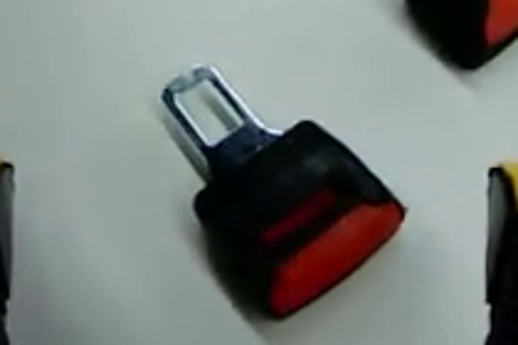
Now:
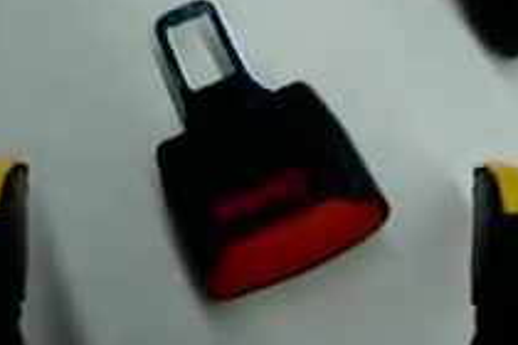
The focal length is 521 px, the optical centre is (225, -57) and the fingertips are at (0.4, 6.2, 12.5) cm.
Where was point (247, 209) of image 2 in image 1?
[291, 228]
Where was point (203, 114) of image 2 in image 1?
[223, 165]
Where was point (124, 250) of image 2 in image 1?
[177, 297]
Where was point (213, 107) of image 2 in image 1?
[230, 157]
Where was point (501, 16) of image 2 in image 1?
[458, 37]
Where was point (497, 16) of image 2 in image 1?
[454, 38]
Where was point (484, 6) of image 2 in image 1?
[442, 32]
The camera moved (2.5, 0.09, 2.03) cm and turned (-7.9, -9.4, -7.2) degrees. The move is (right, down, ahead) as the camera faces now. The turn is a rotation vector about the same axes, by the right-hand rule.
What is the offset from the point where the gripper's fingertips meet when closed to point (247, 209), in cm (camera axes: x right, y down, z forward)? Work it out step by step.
Match in image 1: (291, 228)
Lens distortion: large, but it has little effect on this depth
Without the rotation = (291, 228) rotated by (7.9, 9.4, 7.2) degrees = (342, 158)
Disparity in x = 342 - 247 = 95 px
Pixels from centre = 342 - 225 = 117 px
Depth = (focal length * move right - pixels from centre * move ahead) / disparity = (521 * 2.5 - 117 * 2.03) / 95 = (1302.5 - 237.51) / 95 = 1064.99 / 95 = 11.2 cm
Right of the camera ~ 0.5 cm
Down from the camera ~ 6.3 cm
Offset = (right, down, depth) - fingertips = (0.5, 6.3, 11.2) - (0.4, 6.2, 12.5) = (0.1, 0.1, -1.3) cm
Between the fingers? yes
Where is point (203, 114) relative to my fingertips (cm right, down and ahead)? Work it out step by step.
Match in image 1: (223, 165)
Lens distortion: large, but it has little effect on this depth
Without the rotation = (223, 165) rotated by (7.9, 9.4, 7.2) degrees = (285, 89)
Disparity in x = 285 - 203 = 82 px
Pixels from centre = 285 - 225 = 60 px
Depth = (focal length * move right - pixels from centre * move ahead) / disparity = (521 * 2.5 - 60 * 2.03) / 82 = (1302.5 - 121.8) / 82 = 1180.7 / 82 = 14.4 cm
Right of the camera ~ -0.6 cm
Down from the camera ~ 4.9 cm
Offset = (right, down, depth) - fingertips = (-0.6, 4.9, 14.4) - (0.4, 6.2, 12.5) = (-1.0, -1.3, 1.9) cm
Between the fingers? no
